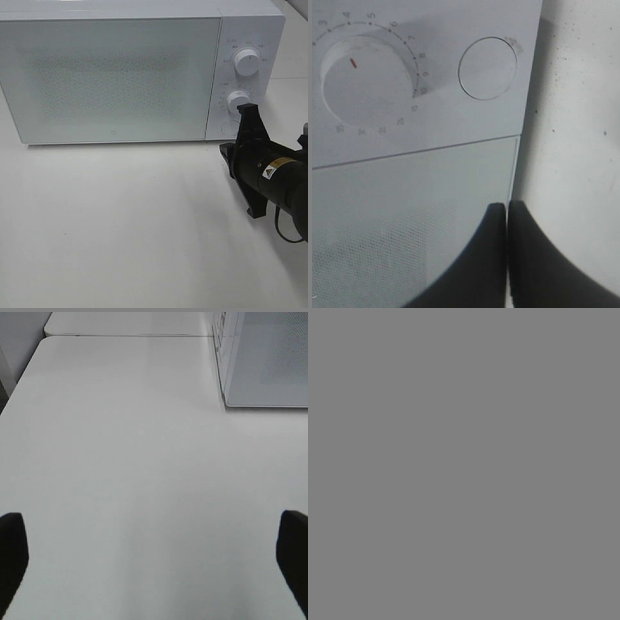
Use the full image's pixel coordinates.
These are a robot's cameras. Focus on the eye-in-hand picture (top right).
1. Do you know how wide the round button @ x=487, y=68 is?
32 mm
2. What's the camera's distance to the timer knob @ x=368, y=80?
134 mm
